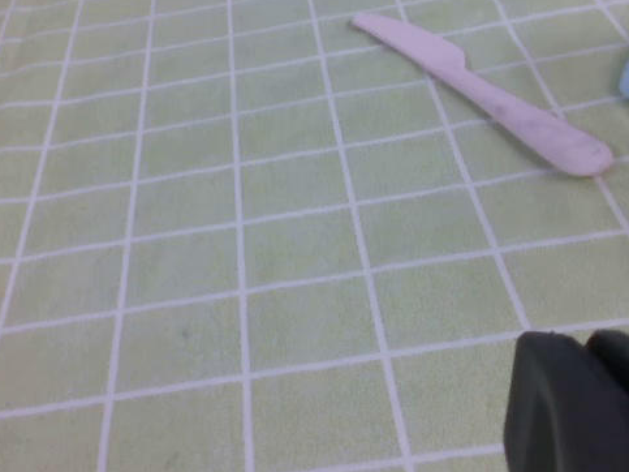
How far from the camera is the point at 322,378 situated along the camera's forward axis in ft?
0.828

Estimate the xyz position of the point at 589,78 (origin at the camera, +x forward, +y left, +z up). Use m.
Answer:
(0.340, -0.115, 0.066)

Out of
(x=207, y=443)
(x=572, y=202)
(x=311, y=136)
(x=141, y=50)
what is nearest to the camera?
(x=207, y=443)

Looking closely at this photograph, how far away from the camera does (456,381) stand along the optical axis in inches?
9.67

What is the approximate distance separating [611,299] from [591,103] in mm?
103

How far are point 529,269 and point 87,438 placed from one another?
0.155 metres

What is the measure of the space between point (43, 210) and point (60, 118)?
0.228 feet

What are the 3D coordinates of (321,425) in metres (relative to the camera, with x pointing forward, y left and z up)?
(0.241, -0.002, -0.057)

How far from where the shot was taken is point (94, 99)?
392 millimetres

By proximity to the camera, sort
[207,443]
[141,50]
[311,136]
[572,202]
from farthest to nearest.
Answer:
[141,50] > [311,136] > [572,202] > [207,443]

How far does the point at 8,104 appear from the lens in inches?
15.75

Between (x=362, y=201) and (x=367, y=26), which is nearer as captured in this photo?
(x=362, y=201)

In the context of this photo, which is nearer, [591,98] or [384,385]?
[384,385]

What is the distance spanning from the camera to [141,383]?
0.854 feet

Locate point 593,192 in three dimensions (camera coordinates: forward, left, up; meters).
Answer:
(0.294, -0.101, 0.016)

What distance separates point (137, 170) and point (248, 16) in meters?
0.131

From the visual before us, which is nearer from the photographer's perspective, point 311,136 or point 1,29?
point 311,136

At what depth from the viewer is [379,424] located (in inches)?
9.39

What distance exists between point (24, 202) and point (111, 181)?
3.9cm

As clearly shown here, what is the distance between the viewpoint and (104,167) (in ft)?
1.148

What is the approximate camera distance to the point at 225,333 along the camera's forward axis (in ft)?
0.889

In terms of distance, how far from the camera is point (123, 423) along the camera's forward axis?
9.86 inches

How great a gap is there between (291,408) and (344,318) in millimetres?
38
